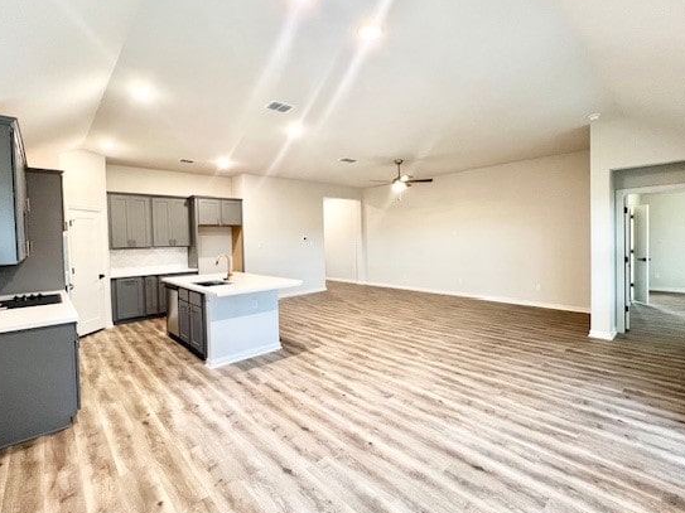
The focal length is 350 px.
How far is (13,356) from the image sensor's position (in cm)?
253

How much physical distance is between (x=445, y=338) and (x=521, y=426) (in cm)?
218

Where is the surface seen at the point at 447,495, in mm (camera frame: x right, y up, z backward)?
(575, -1307, -1915)

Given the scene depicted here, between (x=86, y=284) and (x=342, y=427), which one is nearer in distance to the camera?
(x=342, y=427)

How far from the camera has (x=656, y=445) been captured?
230cm

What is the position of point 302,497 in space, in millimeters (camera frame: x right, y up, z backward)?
(-219, -1320, -1940)

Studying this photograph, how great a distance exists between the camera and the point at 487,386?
3236 mm

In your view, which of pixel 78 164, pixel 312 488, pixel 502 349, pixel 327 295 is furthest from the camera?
pixel 327 295

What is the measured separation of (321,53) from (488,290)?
620 centimetres

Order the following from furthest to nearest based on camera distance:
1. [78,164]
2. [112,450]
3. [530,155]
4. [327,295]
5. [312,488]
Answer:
[327,295]
[530,155]
[78,164]
[112,450]
[312,488]

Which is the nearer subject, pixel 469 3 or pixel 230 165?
pixel 469 3

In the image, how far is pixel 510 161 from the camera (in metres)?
6.75

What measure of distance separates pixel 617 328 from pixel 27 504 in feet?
20.6

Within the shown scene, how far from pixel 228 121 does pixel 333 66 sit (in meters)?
1.86

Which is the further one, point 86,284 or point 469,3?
point 86,284

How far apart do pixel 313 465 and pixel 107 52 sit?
10.5ft

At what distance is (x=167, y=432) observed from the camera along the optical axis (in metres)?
2.62

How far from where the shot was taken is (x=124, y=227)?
6.18 meters

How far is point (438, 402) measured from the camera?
2.96m

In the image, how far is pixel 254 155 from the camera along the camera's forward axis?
5.90 m

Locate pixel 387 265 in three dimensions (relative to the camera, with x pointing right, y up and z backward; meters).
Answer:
(1.25, -0.23, -9.48)

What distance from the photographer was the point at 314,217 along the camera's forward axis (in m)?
8.71

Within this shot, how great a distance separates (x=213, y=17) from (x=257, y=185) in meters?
5.48
